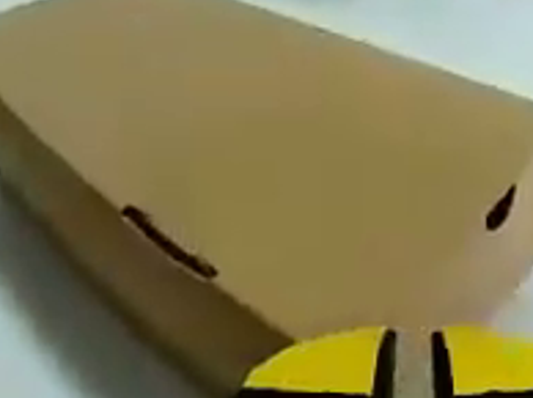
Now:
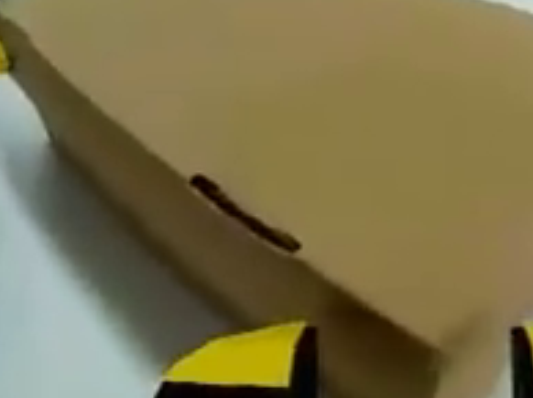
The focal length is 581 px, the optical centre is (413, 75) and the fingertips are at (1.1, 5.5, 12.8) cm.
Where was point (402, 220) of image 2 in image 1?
[309, 259]
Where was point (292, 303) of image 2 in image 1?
[210, 329]
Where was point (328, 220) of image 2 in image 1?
[249, 253]
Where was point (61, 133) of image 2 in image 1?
[3, 163]
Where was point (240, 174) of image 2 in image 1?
[168, 206]
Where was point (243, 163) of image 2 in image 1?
[172, 195]
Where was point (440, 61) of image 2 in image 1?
[361, 118]
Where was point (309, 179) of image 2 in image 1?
[234, 218]
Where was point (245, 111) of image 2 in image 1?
[176, 155]
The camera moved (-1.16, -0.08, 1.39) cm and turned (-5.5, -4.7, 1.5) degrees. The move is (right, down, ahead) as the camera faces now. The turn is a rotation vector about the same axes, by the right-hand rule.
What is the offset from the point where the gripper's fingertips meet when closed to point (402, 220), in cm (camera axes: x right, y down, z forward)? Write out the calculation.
In image 1: (309, 259)
Lens distortion: too large to triangulate
Depth by eye ≈ 13.9 cm
Right of the camera = (x - centre x) · depth / focal length = (402 - 413) · 13.9 / 581 = -0.3 cm
Down from the camera = (y - centre y) · depth / focal length = (220 - 75) · 13.9 / 581 = 3.5 cm
From the fingertips = (right, down, depth) - fingertips = (-0.3, 3.5, 13.9) - (1.1, 5.5, 12.8) = (-1.4, -2.0, 1.1) cm
Between the fingers? no
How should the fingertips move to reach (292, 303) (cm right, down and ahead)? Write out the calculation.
In image 1: (210, 329)
Lens distortion: too large to triangulate
Depth by eye ≈ 14.5 cm
Right of the camera ≈ -3.2 cm
Down from the camera ≈ 6.1 cm
From the fingertips = (right, down, depth) - fingertips = (-3.2, 6.1, 14.5) - (1.1, 5.5, 12.8) = (-4.3, 0.6, 1.7) cm
Between the fingers? no
